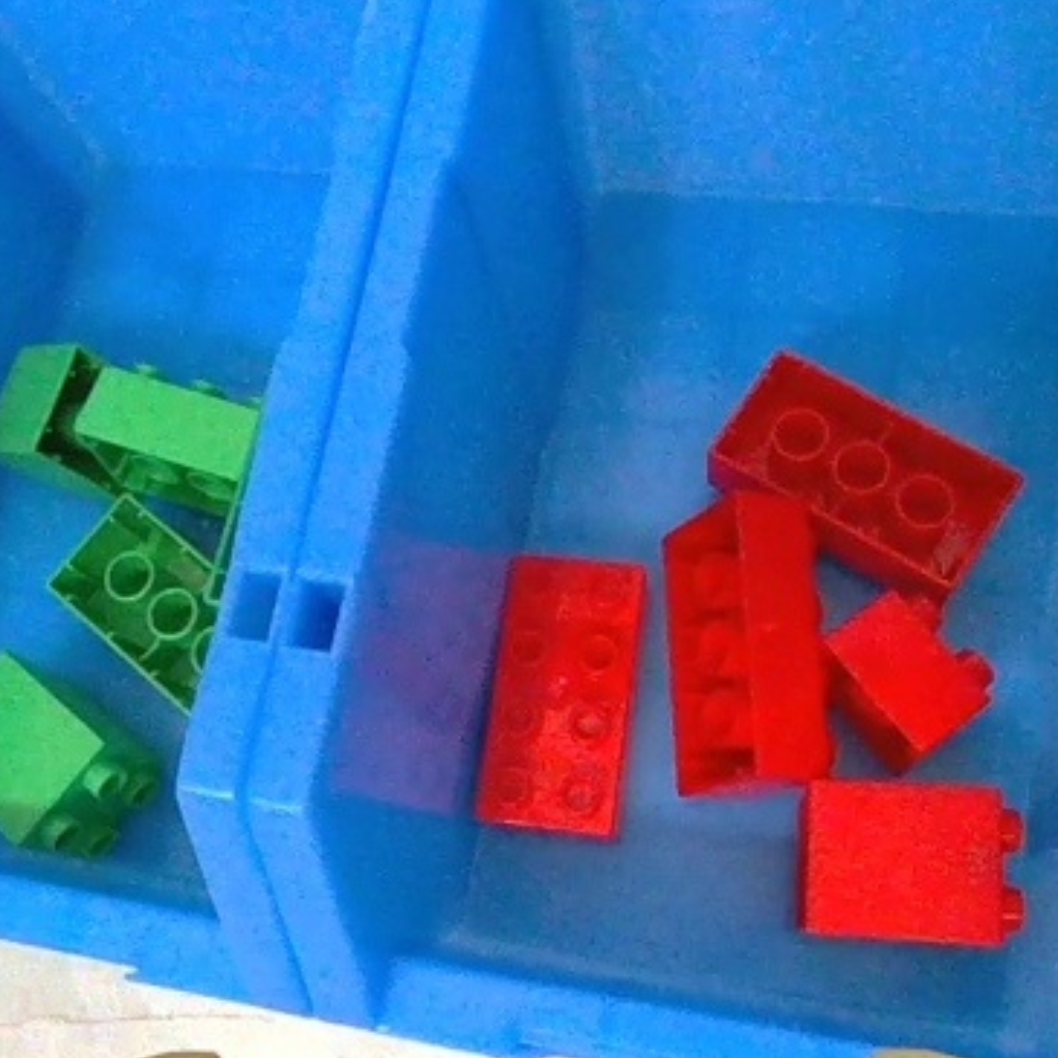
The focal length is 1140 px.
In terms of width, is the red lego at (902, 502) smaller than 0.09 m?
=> Yep.
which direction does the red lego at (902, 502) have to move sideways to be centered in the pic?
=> left
